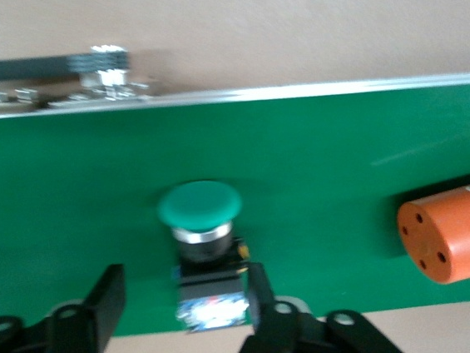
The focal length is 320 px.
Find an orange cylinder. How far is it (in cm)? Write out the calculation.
Location: (433, 223)
Endpoints: (433, 195), (433, 280)
Size in the image = 280 - 195 = 85 px
True size ≈ 4.6 cm
Distance = focal length · true size / size in the image = 320 · 4.6 / 85 = 17.3 cm
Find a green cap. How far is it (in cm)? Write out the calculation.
Location: (197, 206)
Endpoints: (159, 206), (240, 206)
Size in the image = 240 - 159 = 81 px
True size ≈ 4.4 cm
Distance = focal length · true size / size in the image = 320 · 4.4 / 81 = 17.4 cm
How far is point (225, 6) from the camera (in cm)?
20.9
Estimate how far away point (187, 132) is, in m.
0.163
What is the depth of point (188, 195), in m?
0.173
